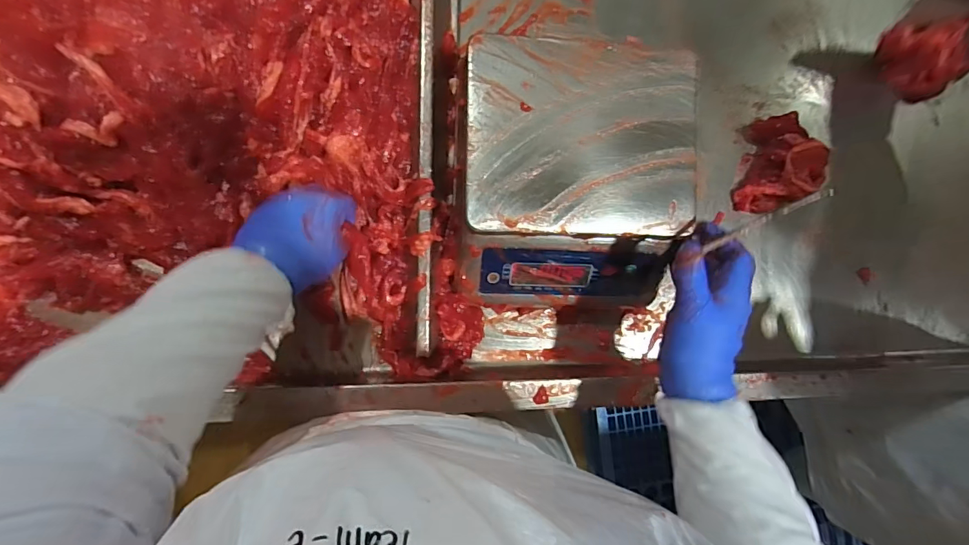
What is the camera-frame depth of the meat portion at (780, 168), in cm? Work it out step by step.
Edge pixels: (779, 115), (779, 208)
Physical size parallel to the image plane: about 11.5 cm
Size in the image = 208 - 115 = 93 px
Focal length: about 450 px
Depth = focal length * physical size / size in the image = 450 * 11.5 / 93 = 55.6 cm
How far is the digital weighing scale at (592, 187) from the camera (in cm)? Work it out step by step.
Edge pixels: (578, 39), (578, 305)
Physical size parallel to the image plane: about 27.6 cm
Size in the image = 305 - 39 = 266 px
Depth = focal length * physical size / size in the image = 450 * 27.6 / 266 = 46.7 cm
